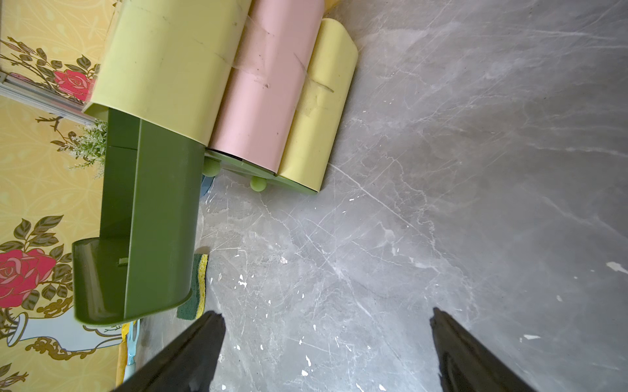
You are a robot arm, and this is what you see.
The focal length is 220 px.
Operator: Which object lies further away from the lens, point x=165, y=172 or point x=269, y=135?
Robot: point x=269, y=135
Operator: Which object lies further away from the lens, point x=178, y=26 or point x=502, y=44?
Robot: point x=502, y=44
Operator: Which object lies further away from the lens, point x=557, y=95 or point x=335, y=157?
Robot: point x=335, y=157
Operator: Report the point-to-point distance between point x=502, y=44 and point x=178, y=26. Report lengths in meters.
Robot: 0.284
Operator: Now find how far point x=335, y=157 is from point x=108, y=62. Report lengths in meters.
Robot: 0.231
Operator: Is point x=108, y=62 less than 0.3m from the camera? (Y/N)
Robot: Y.
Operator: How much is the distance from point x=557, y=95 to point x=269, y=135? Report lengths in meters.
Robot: 0.250
